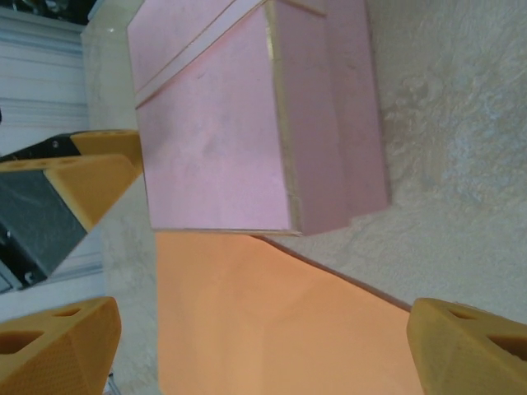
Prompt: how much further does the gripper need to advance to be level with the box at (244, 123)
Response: Around 70 millimetres forward.

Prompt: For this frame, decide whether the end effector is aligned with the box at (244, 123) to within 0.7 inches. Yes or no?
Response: no

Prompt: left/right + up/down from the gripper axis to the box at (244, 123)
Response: It's 9 millimetres left and 38 millimetres up in the gripper's frame.

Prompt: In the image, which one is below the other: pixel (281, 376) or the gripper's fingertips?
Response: Pixel (281, 376) appears below the gripper's fingertips in the image.

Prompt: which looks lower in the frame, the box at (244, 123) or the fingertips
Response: The fingertips are lower in the frame.

